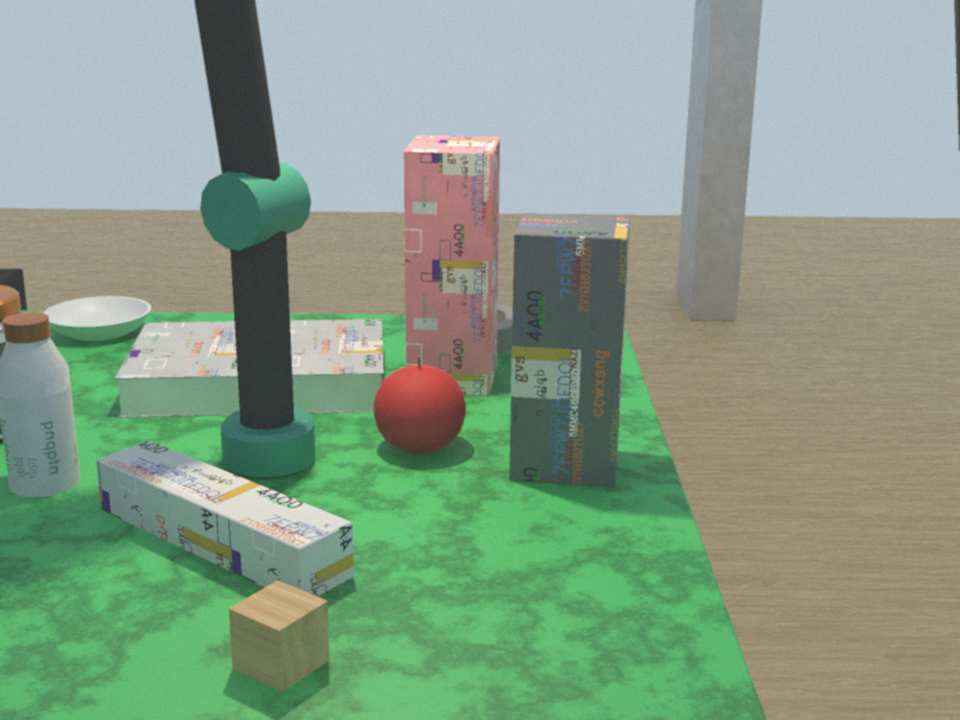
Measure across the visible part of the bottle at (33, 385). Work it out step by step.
Real size ≈ 12.9 cm
Edge pixels: (26, 313), (45, 496)
Size in pixels = sqrt((45 - 26)^2 + (496 - 313)^2) = 184 px
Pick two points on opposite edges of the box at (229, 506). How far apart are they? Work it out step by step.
Real size ≈ 5.7 cm
Edge pixels: (208, 559), (241, 478)
Size in pixels = sqrt((241 - 208)^2 + (559 - 478)^2) = 87 px
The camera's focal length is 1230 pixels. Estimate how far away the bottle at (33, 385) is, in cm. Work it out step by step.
Depth = focal length * real size / size in pixels = 1230 * 12.9 / 184 = 86.2 cm
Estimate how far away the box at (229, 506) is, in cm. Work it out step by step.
Depth = focal length * real size / size in pixels = 1230 * 5.7 / 87 = 80.6 cm
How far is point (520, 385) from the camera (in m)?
0.87
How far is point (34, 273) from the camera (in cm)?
441.5
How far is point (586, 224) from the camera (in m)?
0.86
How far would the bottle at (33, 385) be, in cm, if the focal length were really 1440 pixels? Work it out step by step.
Depth = focal length * real size / size in pixels = 1440 * 12.9 / 184 = 101.0 cm
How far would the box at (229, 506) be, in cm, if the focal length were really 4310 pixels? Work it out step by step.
Depth = focal length * real size / size in pixels = 4310 * 5.7 / 87 = 282.4 cm
